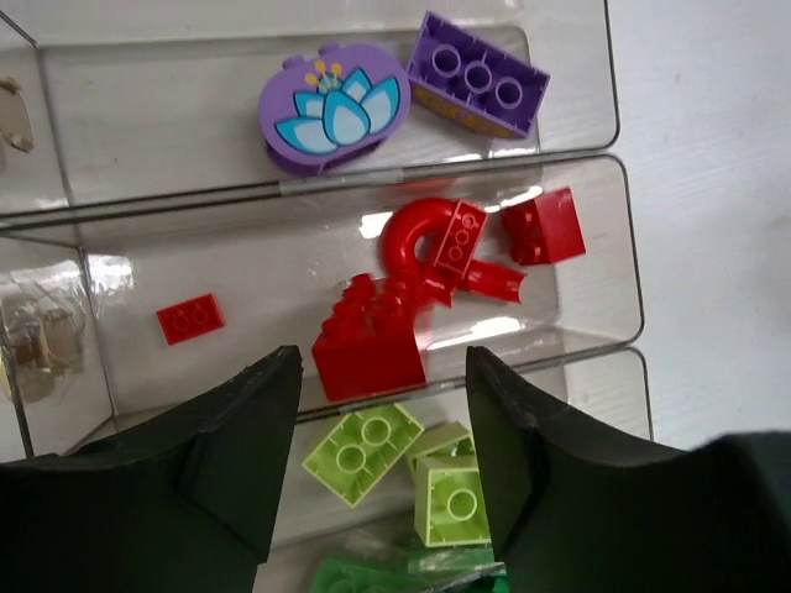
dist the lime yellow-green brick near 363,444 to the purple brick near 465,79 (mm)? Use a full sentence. A string stretched from the lime yellow-green brick near 363,444 to the purple brick near 465,79 would measure 167 mm.
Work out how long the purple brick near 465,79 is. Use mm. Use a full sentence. The physical length of the purple brick near 465,79 comes to roughly 63 mm.
